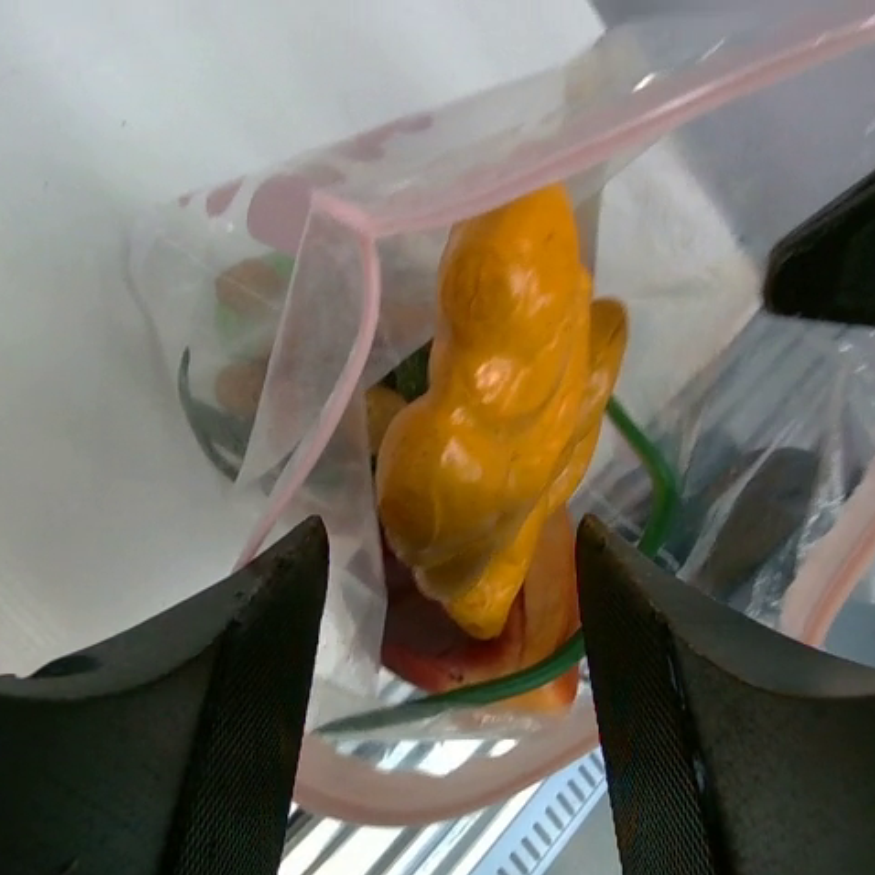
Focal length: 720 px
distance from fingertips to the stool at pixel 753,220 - Not in the image.
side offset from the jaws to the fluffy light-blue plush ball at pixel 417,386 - No fluffy light-blue plush ball visible.
the lumpy orange-yellow toy food at pixel 498,421 left/right from fingers - Right by 0.010 metres.
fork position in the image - Not in frame.
